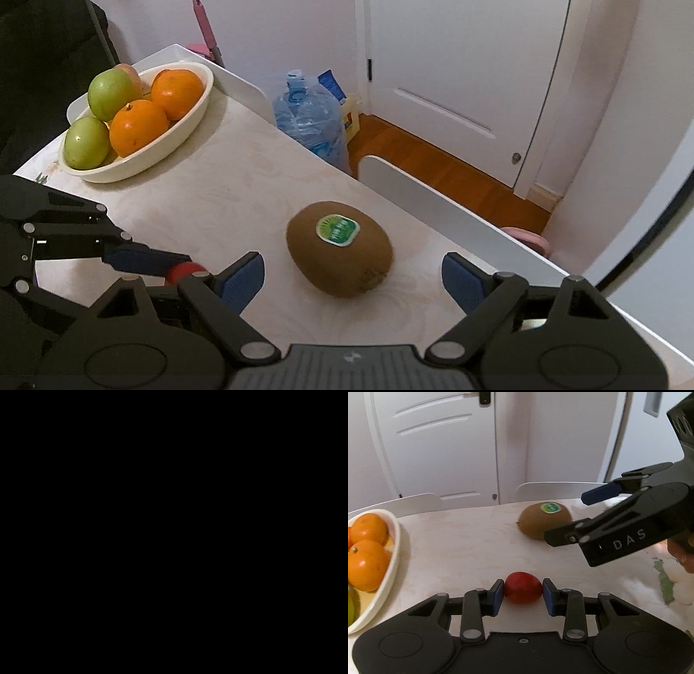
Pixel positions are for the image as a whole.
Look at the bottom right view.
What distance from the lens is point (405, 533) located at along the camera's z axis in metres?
0.210

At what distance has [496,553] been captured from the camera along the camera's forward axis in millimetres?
194

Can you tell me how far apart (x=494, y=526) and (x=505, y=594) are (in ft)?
0.340

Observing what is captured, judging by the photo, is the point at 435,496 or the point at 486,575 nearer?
the point at 486,575

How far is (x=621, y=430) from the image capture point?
247mm

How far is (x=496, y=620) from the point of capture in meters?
0.143

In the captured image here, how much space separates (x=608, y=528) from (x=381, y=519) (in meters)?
0.262

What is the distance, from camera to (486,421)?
2.805 feet

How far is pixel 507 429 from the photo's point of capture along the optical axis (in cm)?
91.1

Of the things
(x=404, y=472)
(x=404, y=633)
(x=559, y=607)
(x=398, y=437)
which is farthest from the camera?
(x=404, y=472)

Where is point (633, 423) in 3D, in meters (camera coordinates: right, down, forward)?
(0.207, -0.210, 0.229)

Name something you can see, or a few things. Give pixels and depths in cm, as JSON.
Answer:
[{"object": "pale table", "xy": [460, 545], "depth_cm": 20.0}, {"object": "kiwi", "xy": [540, 522], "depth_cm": 19.0}, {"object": "small red tomato-like fruit", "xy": [523, 587], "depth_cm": 13.4}]

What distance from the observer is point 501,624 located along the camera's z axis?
0.140 m

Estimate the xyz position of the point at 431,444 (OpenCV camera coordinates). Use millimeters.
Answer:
(-551, -550, 883)

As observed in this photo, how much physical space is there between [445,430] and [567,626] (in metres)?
1.113

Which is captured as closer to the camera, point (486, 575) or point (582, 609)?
point (582, 609)

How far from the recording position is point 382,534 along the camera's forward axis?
17.8cm

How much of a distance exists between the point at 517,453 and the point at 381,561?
105.3 cm
